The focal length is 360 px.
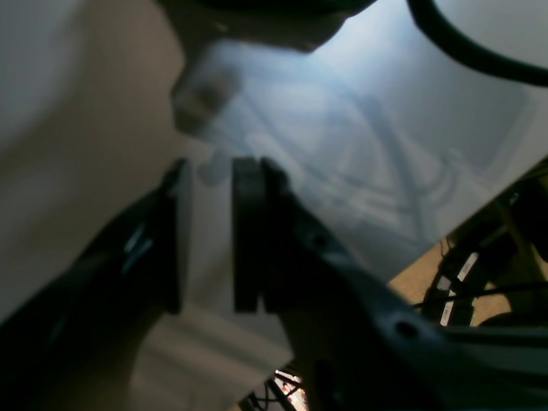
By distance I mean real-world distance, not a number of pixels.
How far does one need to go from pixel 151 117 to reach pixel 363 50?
0.151 meters

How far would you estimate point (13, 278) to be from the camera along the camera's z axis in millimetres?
155

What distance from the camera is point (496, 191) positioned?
9.72 inches

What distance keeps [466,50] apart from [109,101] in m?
0.251

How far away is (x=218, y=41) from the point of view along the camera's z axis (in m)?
0.229

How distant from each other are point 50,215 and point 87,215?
0.73 inches

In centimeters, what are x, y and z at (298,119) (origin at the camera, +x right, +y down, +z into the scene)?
(1.4, -5.3, 22.6)

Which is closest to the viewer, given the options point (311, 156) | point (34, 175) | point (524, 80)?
point (34, 175)

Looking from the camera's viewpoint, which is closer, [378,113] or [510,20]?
[378,113]

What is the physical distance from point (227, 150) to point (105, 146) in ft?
0.224

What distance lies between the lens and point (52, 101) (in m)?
0.189

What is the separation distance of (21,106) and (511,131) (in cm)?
31.1

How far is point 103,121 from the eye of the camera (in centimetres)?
19.3

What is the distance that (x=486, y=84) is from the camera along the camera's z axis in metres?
0.275

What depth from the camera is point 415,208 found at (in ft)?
0.745

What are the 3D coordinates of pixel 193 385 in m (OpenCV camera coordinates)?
(-0.038, 0.085, 0.162)

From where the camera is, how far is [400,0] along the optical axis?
28.1 cm

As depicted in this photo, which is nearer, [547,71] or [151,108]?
[151,108]

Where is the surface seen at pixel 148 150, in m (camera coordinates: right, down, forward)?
(-0.071, -0.031, 0.194)

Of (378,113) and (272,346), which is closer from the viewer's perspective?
(272,346)

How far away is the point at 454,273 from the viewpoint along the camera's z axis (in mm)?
1093

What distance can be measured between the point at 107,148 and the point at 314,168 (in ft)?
0.392

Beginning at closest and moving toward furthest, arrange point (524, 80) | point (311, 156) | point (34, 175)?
point (34, 175) → point (311, 156) → point (524, 80)
